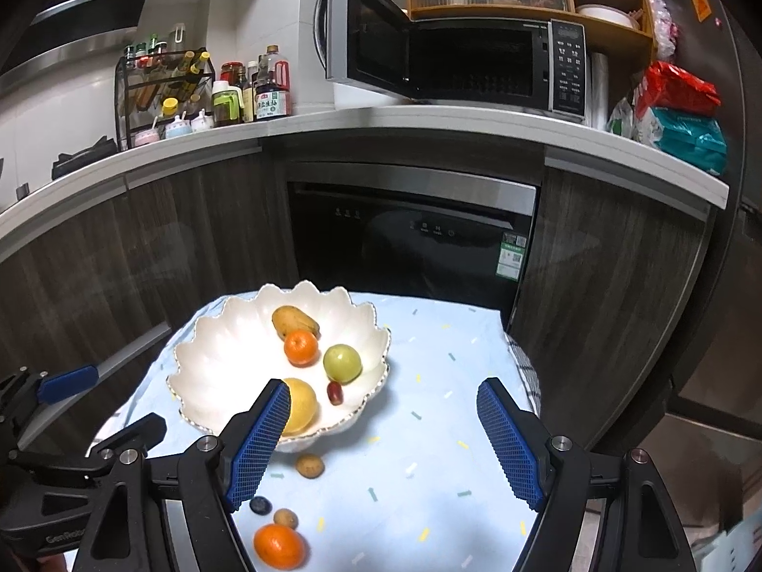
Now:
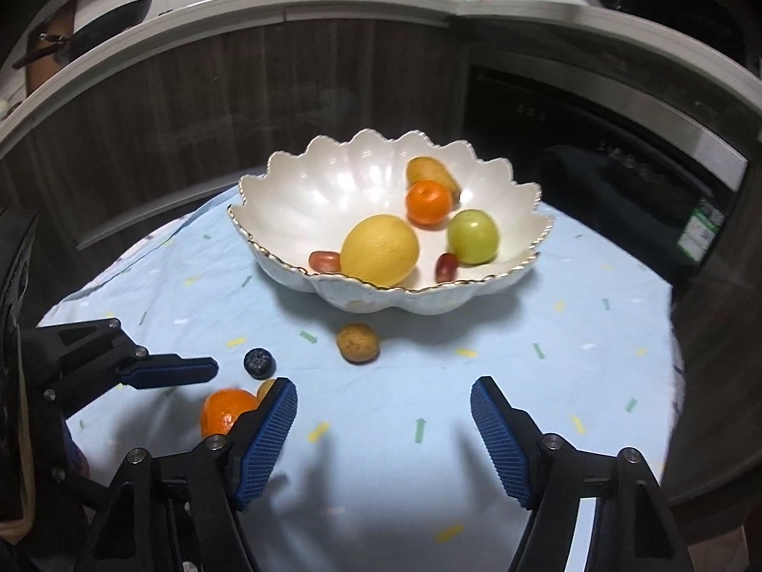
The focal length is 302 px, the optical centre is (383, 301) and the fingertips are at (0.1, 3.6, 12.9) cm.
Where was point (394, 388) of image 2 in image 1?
[343, 479]
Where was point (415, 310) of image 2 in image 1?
[333, 434]
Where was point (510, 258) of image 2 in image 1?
[372, 368]
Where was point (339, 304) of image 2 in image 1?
[290, 452]
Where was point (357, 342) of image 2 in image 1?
[311, 466]
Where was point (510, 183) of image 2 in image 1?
[351, 306]
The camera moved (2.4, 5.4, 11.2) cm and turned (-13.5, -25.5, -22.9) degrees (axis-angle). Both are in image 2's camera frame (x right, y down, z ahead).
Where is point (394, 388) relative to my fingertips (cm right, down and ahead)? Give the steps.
In image 1: (343, 479)
Lens distortion: too large to triangulate
Depth ~ 18.6 cm
Right of the camera = (x - centre x) * depth / focal length = (394 - 383) * 18.6 / 302 = 0.7 cm
Down from the camera = (y - centre y) * depth / focal length = (388 - 301) * 18.6 / 302 = 5.4 cm
Offset = (right, down, depth) - fingertips = (0.7, 5.4, 18.6) - (0.1, 3.6, 12.9) = (0.6, 1.8, 5.7) cm
Between the fingers? no
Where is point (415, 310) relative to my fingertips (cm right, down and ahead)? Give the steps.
In image 1: (333, 434)
Lens distortion: too large to triangulate
Depth ~ 18.9 cm
Right of the camera = (x - centre x) * depth / focal length = (415 - 383) * 18.9 / 302 = 2.0 cm
Down from the camera = (y - centre y) * depth / focal length = (310 - 301) * 18.9 / 302 = 0.6 cm
Offset = (right, down, depth) - fingertips = (2.0, 0.6, 18.9) - (0.1, 3.6, 12.9) = (1.9, -3.0, 6.0) cm
Between the fingers? no
